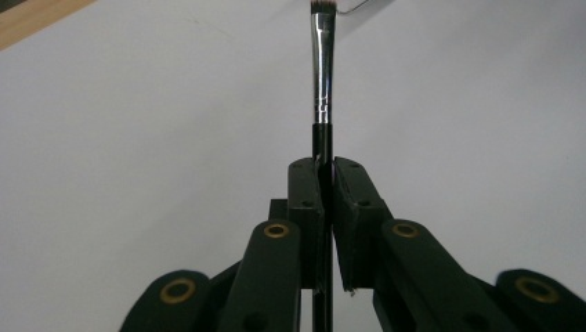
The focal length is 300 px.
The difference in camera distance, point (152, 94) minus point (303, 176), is 151 mm.
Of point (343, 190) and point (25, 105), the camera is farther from point (25, 105).
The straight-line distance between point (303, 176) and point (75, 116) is 230 mm.
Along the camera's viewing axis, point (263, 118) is 223 mm out.
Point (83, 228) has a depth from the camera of 192 mm.
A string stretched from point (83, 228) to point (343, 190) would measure 188 mm.
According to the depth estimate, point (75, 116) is 233 mm from the camera.
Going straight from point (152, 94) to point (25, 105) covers 104 mm.
